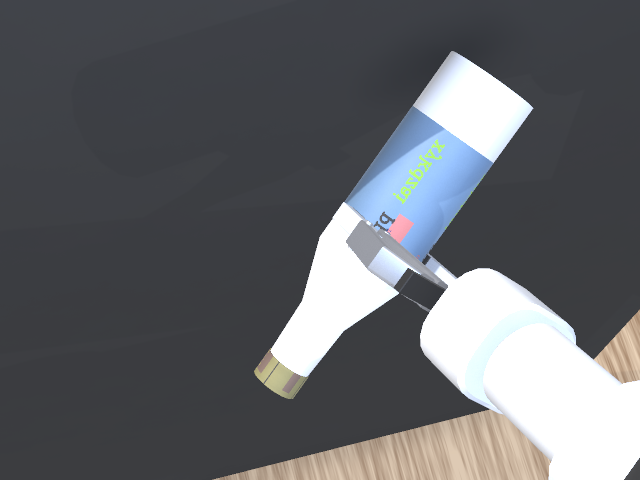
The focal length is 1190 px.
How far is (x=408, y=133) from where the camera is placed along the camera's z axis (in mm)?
702

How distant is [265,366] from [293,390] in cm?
2.3

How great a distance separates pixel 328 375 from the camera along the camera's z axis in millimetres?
1351

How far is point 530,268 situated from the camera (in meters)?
1.177

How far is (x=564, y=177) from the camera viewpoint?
97.1 centimetres

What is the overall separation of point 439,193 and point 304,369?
0.138 m

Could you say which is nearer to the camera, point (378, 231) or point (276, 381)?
point (378, 231)

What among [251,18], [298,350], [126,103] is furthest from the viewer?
[298,350]

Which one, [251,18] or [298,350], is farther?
[298,350]

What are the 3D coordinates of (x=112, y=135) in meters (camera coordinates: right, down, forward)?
(-0.124, -0.062, 0.709)

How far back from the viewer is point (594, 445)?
0.517 m

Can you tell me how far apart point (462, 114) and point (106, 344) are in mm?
484

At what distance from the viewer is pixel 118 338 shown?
3.435 feet

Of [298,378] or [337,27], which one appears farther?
[298,378]

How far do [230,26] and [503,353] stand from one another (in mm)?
224

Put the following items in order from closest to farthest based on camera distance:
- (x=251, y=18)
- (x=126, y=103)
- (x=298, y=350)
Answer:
(x=251, y=18), (x=126, y=103), (x=298, y=350)

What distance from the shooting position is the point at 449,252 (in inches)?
42.04

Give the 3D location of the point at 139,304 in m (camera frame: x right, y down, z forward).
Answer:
(-0.149, 0.053, 0.983)

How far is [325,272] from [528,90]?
203 mm

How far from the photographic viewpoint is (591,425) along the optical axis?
52.3 cm

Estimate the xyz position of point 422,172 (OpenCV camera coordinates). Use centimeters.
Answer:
(6.0, -3.9, 69.4)

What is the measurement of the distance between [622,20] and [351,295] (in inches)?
9.61

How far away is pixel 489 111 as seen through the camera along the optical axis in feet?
2.258
